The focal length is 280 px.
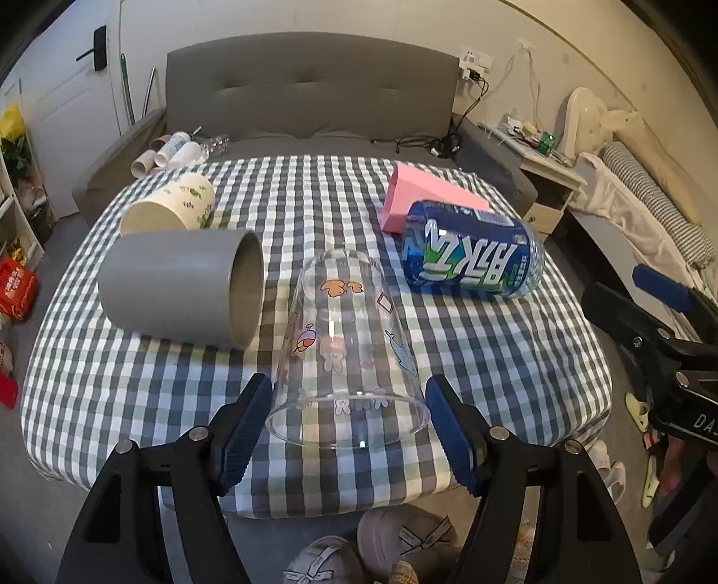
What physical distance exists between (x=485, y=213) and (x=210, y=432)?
8.59 inches

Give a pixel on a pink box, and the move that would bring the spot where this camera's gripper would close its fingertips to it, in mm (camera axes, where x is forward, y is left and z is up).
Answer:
(431, 193), offset (85, -72, 132)

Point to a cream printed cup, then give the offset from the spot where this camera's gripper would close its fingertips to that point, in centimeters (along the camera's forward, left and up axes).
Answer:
[171,207], offset (2.7, 12.6, 10.6)

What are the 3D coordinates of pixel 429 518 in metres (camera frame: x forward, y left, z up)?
(0.286, -0.112, -0.291)

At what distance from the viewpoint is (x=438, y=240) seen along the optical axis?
169 millimetres

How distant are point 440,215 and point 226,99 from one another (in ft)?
3.441

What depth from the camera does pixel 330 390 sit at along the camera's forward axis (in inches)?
3.49

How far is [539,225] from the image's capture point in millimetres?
1119

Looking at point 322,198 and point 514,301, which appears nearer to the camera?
point 514,301

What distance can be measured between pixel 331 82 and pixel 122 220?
3.198 feet

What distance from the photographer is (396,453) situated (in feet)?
0.461

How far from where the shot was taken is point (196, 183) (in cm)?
20.0

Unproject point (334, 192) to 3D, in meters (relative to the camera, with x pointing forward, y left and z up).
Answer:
(0.291, 0.016, 0.129)

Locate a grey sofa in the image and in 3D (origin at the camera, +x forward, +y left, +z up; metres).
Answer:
(310, 112), at (0.838, 0.141, 0.724)

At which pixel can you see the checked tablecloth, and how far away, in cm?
(494,360), 18.5 cm

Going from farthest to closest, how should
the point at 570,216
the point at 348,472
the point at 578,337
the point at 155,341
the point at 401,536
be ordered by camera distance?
the point at 570,216, the point at 401,536, the point at 578,337, the point at 155,341, the point at 348,472

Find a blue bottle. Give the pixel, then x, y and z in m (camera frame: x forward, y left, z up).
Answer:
[471,252], at (0.174, -0.085, 0.038)

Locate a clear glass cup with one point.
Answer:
(346, 346)

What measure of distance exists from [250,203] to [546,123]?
1615 mm

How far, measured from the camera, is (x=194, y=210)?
0.185 meters

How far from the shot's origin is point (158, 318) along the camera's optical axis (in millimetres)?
134

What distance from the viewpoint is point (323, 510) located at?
0.118m

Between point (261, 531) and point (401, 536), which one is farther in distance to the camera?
point (261, 531)
